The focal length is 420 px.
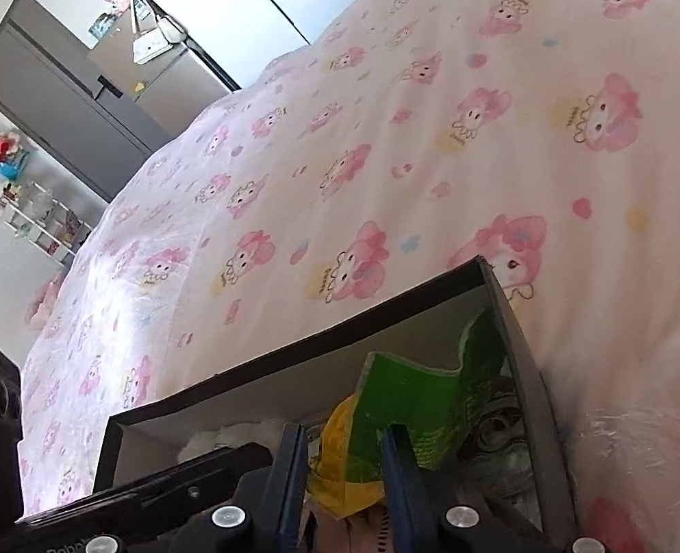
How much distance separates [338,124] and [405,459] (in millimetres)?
579

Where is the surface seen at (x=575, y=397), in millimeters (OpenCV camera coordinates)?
(128, 62, 196)

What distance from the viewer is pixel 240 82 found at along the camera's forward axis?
6.179 feet

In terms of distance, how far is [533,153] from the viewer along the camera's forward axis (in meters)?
0.322

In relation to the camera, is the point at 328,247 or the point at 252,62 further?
the point at 252,62

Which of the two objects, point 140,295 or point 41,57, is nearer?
point 140,295

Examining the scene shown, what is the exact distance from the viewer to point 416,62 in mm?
570

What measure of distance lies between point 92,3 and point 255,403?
8.333 feet

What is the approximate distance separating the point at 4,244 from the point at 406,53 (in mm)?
2682

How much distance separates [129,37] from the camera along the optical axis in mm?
1667

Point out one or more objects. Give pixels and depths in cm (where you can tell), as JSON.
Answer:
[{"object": "white wire rack", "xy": [41, 218]}, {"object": "grey cabinet", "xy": [75, 92], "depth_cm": 224.2}]

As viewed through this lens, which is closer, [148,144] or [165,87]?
[165,87]

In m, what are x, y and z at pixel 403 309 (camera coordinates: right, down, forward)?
(0.029, 0.015, 0.191)

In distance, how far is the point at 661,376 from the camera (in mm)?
168

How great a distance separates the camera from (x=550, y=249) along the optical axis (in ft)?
0.864

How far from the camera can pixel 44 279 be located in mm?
2256

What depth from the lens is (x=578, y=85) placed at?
12.48 inches

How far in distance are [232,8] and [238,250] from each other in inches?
64.01
